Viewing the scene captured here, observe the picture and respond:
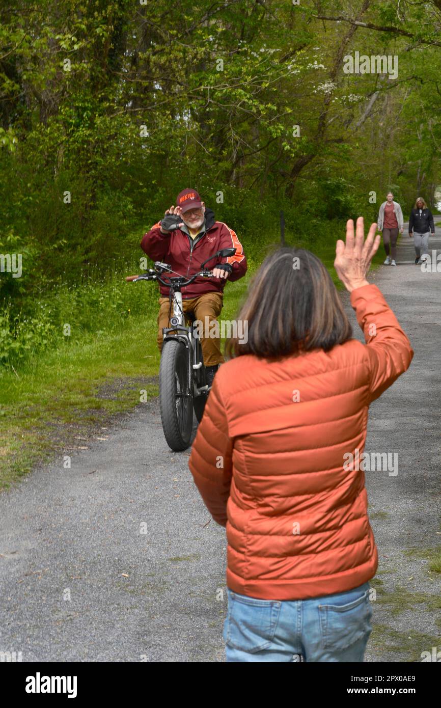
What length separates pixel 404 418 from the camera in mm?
8594

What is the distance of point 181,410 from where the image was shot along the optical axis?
7.20 meters

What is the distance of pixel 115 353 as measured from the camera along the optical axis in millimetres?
11969

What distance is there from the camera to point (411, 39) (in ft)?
85.8

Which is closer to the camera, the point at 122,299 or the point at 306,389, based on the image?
the point at 306,389

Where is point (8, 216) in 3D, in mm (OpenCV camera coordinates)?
(-3271, -2117, 13680)

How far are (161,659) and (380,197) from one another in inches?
1795

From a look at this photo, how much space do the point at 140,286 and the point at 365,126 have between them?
128 ft

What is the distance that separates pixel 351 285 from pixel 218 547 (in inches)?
114

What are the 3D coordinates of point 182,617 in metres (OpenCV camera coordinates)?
(-0.19, 1.28, 4.32)

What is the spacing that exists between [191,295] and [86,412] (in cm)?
207

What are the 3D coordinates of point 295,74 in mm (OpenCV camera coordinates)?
(2191, -8148, 25875)

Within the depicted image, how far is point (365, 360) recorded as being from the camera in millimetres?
2449

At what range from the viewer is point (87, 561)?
507cm

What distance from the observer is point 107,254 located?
1792 centimetres

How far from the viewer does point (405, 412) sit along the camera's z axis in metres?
8.86

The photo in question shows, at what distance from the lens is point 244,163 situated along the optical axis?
31078 millimetres

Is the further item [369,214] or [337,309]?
[369,214]

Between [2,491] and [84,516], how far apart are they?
0.88 m

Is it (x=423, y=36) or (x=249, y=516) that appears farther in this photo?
(x=423, y=36)

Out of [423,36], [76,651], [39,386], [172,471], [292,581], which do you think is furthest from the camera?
[423,36]

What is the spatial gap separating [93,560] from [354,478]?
2991 millimetres

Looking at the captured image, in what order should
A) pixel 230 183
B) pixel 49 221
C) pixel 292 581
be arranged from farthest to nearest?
pixel 230 183, pixel 49 221, pixel 292 581
